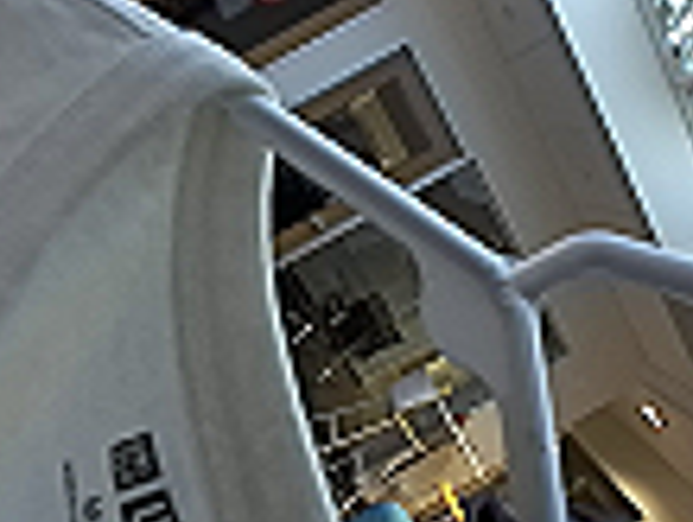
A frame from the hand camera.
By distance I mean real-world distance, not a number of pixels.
Report the point-to-point distance between point (321,117) and point (607,28).
=> 5.5 ft
the depth at point (689,200)?
=> 9.9 ft
How far does point (651,155) lie from the point of view of this shot?
=> 9.8 ft
Hey, which is nearer the camera, point (658,92) or point (321,117)?
=> Point (658,92)
What's the length of the vector from point (651,155) to point (658,92)?
=> 1.1 ft
